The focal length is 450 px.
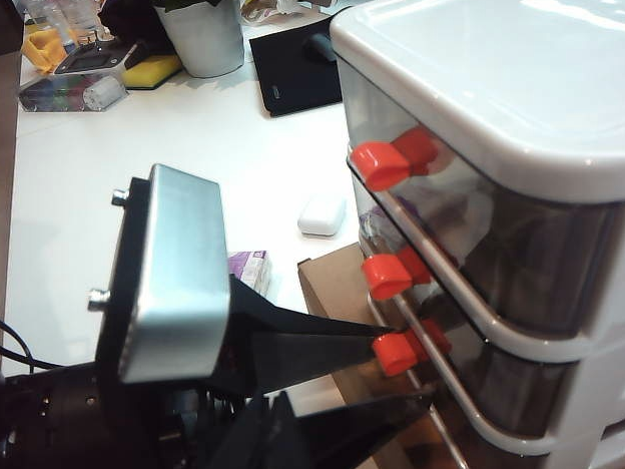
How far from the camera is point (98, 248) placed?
51.3 cm

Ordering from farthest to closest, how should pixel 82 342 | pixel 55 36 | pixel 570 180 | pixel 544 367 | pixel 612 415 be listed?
1. pixel 55 36
2. pixel 82 342
3. pixel 612 415
4. pixel 544 367
5. pixel 570 180

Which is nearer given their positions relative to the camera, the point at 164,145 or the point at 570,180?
the point at 570,180

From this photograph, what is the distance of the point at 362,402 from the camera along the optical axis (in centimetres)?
17.6

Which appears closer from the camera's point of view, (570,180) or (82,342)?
(570,180)

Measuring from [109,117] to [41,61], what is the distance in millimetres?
424

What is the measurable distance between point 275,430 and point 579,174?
0.077 metres

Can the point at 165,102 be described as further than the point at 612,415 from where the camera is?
Yes

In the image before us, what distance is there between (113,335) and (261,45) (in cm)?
90.2

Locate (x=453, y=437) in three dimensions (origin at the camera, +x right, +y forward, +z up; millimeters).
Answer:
(61, 197, -87)

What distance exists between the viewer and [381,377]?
9.23 inches

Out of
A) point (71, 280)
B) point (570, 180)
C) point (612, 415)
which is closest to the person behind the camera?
point (570, 180)

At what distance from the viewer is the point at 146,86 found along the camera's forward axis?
2.928 feet

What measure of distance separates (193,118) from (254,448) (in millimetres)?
729

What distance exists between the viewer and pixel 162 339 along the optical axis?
11.0cm

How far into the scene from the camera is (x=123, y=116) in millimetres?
805

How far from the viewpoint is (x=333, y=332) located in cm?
19.9

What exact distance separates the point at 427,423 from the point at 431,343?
56mm

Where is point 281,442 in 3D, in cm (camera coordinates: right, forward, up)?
(-0.5, 8.1, -3.7)

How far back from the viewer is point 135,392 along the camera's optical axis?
16.0 centimetres

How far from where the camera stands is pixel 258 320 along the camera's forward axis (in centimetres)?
19.1

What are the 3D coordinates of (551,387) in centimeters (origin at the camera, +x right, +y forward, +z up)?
(6.7, 12.8, -4.3)

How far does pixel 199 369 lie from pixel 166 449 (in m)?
0.051
